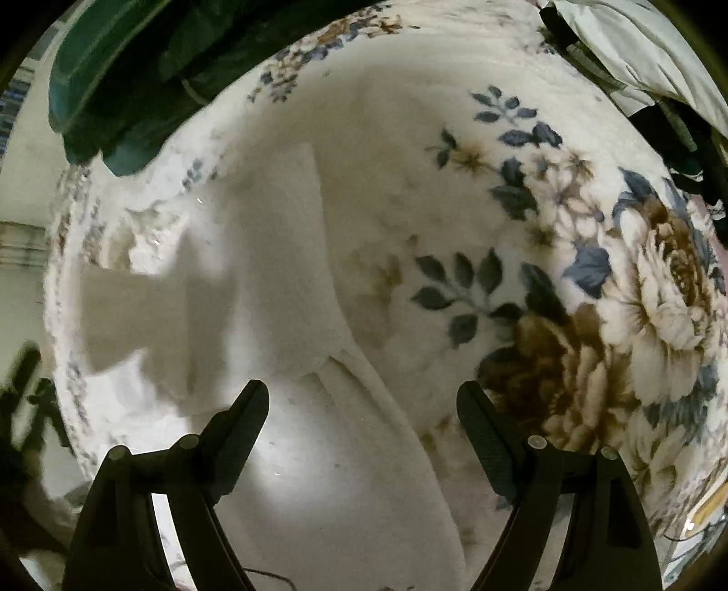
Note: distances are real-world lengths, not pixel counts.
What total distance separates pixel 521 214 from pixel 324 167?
0.159 metres

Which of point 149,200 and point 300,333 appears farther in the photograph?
point 149,200

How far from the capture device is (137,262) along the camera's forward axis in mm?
247

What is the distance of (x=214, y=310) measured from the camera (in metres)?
0.202

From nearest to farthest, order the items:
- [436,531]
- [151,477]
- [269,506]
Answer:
[151,477]
[436,531]
[269,506]

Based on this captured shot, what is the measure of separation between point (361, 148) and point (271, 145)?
7.6 cm

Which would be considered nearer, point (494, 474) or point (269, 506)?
point (494, 474)

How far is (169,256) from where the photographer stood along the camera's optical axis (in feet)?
0.739

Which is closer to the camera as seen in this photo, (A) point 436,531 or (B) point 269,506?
(A) point 436,531

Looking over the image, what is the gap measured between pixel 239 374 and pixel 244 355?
0.67 inches

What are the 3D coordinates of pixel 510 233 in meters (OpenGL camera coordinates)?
(0.107, 0.055, -0.179)

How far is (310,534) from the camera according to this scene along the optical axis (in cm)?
17.5

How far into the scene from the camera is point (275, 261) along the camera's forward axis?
0.186 meters

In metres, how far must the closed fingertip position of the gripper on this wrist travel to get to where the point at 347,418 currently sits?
0.053

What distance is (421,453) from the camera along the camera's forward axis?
0.519ft

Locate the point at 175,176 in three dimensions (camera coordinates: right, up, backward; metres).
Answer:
(-0.207, 0.148, -0.235)

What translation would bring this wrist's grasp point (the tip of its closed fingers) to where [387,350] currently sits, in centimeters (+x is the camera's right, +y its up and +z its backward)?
(1.6, 0.9, -6.2)

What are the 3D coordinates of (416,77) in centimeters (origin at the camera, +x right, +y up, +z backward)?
(4.9, 21.5, -19.0)

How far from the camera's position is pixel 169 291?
0.222m

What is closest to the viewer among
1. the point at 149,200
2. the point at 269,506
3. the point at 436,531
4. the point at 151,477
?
the point at 151,477

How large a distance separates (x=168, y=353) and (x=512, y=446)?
10.93 inches

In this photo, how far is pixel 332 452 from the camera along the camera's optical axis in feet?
0.562

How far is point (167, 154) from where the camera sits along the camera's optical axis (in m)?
0.246

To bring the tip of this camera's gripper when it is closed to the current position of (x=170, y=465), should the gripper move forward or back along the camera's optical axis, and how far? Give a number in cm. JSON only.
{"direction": "back", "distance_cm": 7.4}

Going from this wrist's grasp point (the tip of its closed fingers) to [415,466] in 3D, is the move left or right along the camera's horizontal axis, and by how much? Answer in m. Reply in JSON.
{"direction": "right", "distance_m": 0.032}

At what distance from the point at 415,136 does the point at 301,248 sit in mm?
133

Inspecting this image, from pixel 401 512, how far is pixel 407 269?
0.173 m
